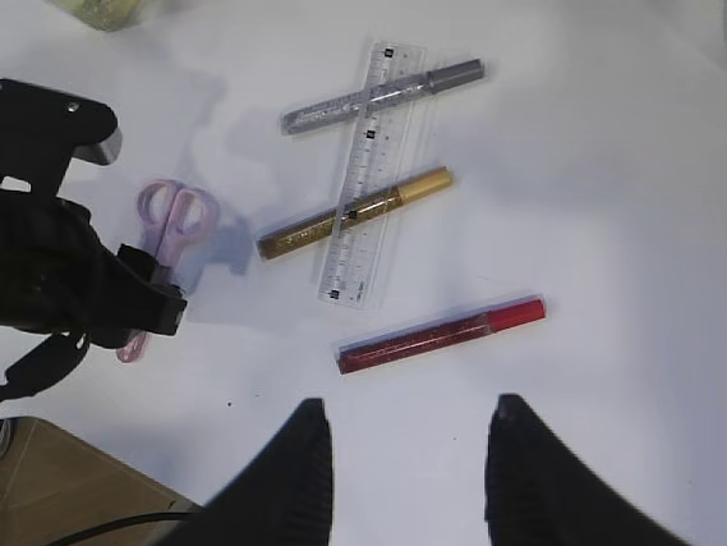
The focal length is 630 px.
What advance is still needed to bring the fingertips level with the silver glue pen seen at 385,93 (cm)?
Approx. 29.9 centimeters

Is 50 centimeters more than the distance from the fingertips to the gold glue pen seen at 352,212?
Yep

quick check: the red glue pen seen at 441,333 left or right of the tool tip
Right

If we only count the gripper's forward direction, how far is the red glue pen seen at 441,333 from the fingertips (cm)?
Approx. 22.9 centimeters

Tell me the sideways distance I'd have to cover to line up with the silver glue pen seen at 385,93. In cm, please.
Left: 0.7 centimeters

